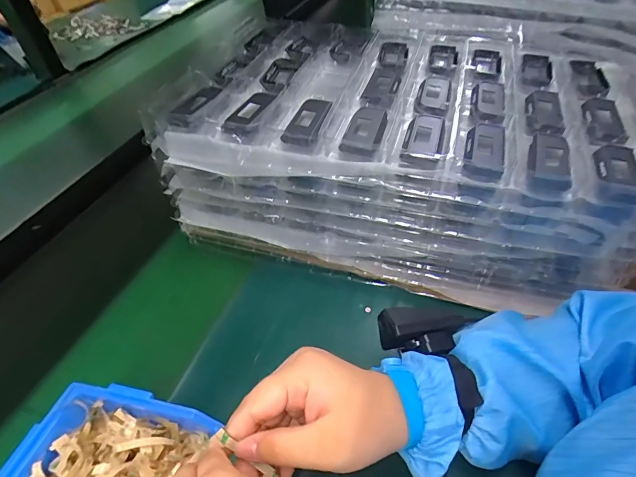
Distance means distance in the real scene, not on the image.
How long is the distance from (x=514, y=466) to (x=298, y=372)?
0.225m

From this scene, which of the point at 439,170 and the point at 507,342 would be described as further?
the point at 439,170

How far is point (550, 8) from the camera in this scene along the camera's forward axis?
22.30 inches

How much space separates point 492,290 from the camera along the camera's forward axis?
414mm

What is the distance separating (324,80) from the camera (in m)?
0.520

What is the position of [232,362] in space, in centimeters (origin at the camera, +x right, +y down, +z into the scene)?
(-9.1, 13.4, 42.0)

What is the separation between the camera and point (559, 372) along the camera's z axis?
10.88 inches

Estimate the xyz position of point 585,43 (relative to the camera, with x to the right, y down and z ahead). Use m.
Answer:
(0.410, -0.297, 0.576)

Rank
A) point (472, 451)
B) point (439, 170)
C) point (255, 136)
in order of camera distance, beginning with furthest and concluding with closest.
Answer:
1. point (255, 136)
2. point (439, 170)
3. point (472, 451)

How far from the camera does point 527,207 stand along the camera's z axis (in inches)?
13.48

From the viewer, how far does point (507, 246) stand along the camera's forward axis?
1.231 ft

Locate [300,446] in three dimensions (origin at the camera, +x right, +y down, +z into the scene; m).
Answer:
(-0.010, 0.126, 0.228)

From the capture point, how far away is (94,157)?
3.236 ft

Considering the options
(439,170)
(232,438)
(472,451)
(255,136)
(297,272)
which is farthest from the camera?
(297,272)

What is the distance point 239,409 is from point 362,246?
0.238m

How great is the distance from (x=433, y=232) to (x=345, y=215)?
0.310 ft

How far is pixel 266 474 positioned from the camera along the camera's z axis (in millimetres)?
246

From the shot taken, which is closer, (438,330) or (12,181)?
(438,330)

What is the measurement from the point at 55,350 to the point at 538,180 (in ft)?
2.646

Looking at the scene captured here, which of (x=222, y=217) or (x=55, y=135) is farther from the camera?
(x=55, y=135)

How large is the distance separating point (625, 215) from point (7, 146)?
1.032 meters

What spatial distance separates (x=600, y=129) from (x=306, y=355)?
1.190 ft

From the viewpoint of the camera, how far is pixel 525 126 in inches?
14.92
